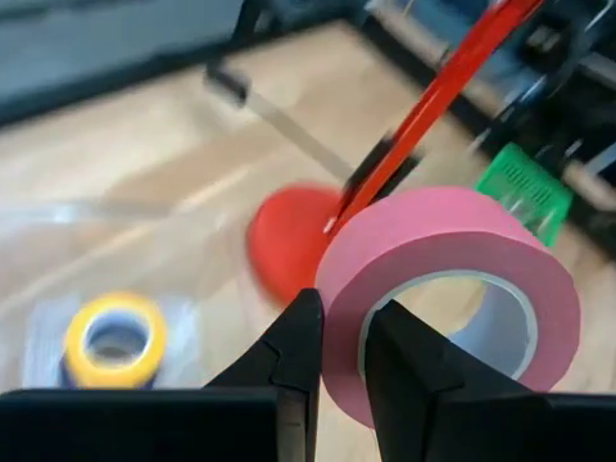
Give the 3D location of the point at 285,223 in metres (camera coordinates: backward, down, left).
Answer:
(-0.410, -0.007, 0.022)

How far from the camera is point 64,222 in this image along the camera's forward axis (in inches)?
13.98

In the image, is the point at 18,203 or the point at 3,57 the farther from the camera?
the point at 3,57

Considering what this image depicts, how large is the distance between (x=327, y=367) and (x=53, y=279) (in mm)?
310

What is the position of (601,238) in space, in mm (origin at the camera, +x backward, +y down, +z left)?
(-645, 11, -453)

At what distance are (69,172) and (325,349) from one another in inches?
14.70

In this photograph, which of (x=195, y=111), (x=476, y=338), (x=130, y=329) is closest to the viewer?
(x=476, y=338)

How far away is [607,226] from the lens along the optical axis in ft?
2.09

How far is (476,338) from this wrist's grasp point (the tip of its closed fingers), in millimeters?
47

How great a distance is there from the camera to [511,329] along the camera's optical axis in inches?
4.32

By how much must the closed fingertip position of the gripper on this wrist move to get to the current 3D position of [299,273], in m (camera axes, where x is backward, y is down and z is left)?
(-0.277, 0.020, 0.016)

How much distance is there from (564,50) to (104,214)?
19.19 inches

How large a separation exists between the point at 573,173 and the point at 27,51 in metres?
1.79

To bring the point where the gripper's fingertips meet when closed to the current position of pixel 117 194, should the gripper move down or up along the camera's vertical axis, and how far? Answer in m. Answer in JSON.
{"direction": "up", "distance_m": 0.055}

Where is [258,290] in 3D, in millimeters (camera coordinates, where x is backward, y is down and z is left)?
(-391, 56, 47)

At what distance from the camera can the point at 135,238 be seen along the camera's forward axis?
37.2 centimetres

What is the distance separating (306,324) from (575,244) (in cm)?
68.7

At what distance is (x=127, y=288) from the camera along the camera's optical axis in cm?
34.6

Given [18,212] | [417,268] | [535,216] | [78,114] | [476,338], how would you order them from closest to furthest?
1. [417,268]
2. [476,338]
3. [18,212]
4. [78,114]
5. [535,216]

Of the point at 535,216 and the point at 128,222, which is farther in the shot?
the point at 535,216

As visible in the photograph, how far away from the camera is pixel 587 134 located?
0.58 meters

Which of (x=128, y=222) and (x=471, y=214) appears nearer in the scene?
(x=471, y=214)

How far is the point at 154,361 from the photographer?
10.91 inches

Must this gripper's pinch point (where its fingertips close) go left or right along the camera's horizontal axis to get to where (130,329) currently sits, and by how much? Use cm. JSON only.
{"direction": "left", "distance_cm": 13.5}

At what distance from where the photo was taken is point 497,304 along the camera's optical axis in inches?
4.59

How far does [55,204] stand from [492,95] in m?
0.75

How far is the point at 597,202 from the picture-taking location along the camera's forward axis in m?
0.71
